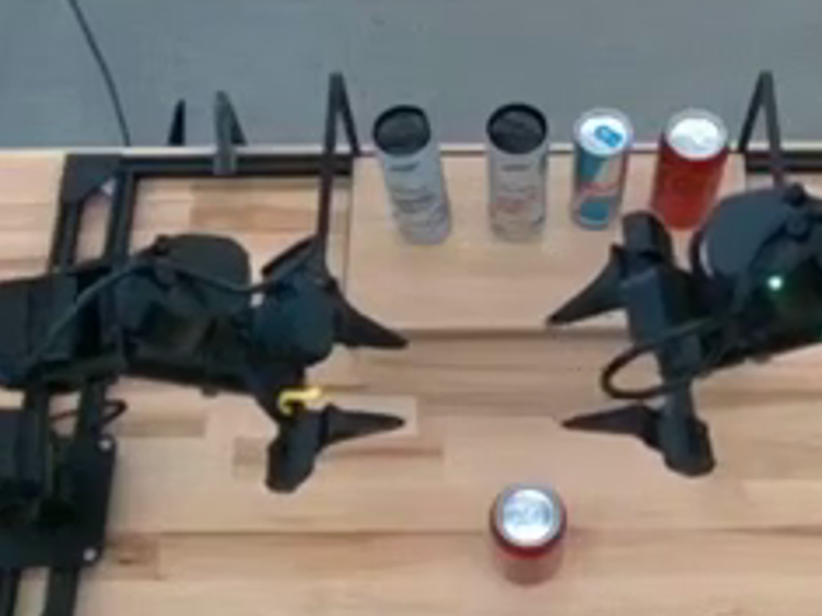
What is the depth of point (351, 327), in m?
0.854
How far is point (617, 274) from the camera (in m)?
0.766
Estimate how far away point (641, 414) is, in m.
0.730
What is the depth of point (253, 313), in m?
0.785
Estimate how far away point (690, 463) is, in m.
0.713
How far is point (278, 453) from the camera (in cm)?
77.2
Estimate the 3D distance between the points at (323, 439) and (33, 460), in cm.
29.9
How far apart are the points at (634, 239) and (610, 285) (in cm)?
3.7
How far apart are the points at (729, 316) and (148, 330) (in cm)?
37.7
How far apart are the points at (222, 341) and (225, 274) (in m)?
0.077
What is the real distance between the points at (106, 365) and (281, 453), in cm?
12.8
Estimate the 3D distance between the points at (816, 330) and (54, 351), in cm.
48.7
